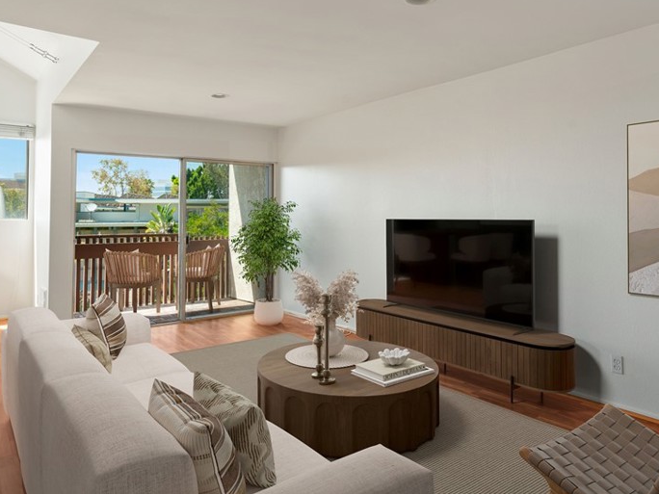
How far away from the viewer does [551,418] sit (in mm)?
3204

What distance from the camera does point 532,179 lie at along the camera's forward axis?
3738 millimetres

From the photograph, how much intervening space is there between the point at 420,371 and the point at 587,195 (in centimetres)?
174

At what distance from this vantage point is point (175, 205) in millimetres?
6036

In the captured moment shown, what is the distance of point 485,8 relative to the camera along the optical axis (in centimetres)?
273

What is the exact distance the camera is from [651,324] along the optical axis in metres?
3.12

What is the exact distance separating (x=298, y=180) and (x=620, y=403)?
167 inches

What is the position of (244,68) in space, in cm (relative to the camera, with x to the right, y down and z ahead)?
(-68, -143, 393)

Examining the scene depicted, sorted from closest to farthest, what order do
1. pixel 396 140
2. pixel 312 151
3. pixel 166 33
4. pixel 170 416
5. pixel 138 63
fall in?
pixel 170 416, pixel 166 33, pixel 138 63, pixel 396 140, pixel 312 151

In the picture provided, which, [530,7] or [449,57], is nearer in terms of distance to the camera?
[530,7]

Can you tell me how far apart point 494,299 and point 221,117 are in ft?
12.7

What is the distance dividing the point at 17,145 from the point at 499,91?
18.7 ft

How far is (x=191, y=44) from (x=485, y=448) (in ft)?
10.3

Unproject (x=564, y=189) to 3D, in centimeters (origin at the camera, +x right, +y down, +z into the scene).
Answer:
(169, -42, 354)

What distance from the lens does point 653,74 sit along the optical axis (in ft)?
9.86

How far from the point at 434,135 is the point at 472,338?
188cm

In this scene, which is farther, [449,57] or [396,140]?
[396,140]

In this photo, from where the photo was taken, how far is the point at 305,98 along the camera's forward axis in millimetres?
4975

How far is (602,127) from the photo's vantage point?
129 inches

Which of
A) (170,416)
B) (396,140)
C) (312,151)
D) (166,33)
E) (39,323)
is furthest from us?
(312,151)

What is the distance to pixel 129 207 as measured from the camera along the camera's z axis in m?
5.77

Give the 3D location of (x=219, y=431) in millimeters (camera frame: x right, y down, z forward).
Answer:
(-317, 530, 1489)

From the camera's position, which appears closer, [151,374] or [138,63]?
[151,374]
